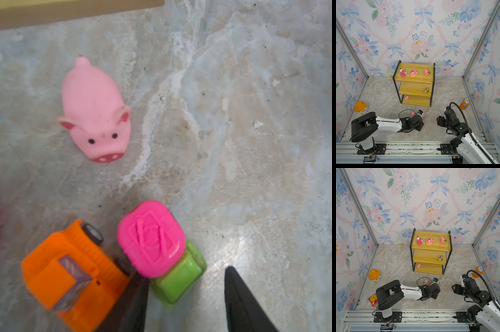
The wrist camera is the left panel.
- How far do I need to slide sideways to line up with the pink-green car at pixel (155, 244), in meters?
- Left 0.013 m
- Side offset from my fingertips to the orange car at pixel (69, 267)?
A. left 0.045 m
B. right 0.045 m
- A. left 0.045 m
